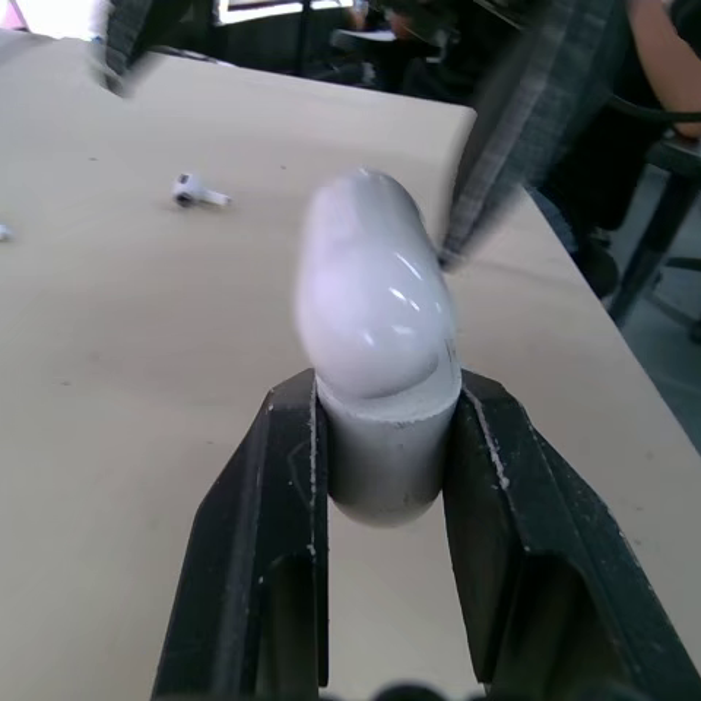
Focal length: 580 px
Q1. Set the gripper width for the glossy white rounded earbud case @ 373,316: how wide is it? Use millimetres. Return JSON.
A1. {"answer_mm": 20}

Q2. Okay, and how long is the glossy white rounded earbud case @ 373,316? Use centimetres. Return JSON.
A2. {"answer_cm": 5.2}

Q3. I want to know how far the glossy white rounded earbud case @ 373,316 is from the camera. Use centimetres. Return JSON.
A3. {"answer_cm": 6.9}

